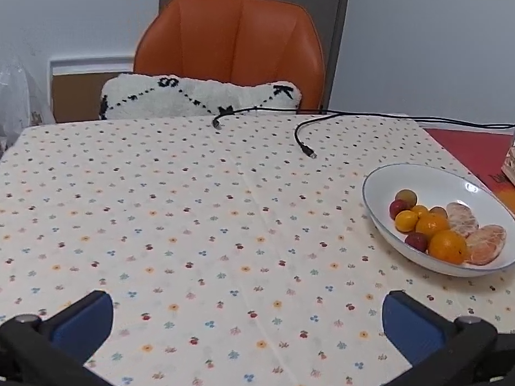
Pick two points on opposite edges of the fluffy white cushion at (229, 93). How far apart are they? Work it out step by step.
Physical size ≈ 48.0 cm
Edges: (102, 97), (301, 92)
Apparent size = √((301 - 102)² + (97 - 92)²) = 199 px
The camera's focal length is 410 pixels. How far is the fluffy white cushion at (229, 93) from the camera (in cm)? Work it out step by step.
Distance = focal length × physical size / apparent size = 410 × 48.0 / 199 = 98.9 cm
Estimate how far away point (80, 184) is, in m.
0.472
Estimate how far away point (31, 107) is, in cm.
149.4
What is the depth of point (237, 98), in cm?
95.8
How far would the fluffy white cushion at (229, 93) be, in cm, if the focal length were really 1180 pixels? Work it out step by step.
Distance = focal length × physical size / apparent size = 1180 × 48.0 / 199 = 284.6 cm
